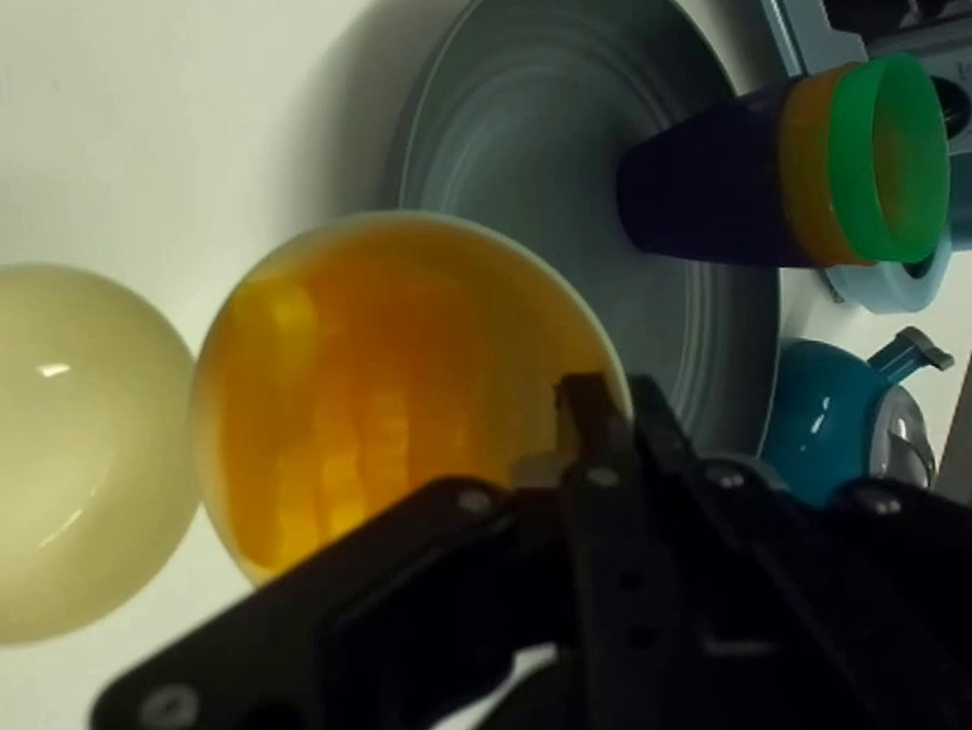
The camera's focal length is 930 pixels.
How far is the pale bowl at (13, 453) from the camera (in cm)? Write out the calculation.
True span ≈ 8.2 cm
Edge pixels: (2, 267), (20, 645)
Span in pixels = √((20 - 2)² + (645 - 267)²) = 378 px
Distance = focal length · true span / span in pixels = 930 · 8.2 / 378 = 20.2 cm
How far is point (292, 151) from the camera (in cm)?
29.7
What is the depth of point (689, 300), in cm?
43.7
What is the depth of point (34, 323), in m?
0.212
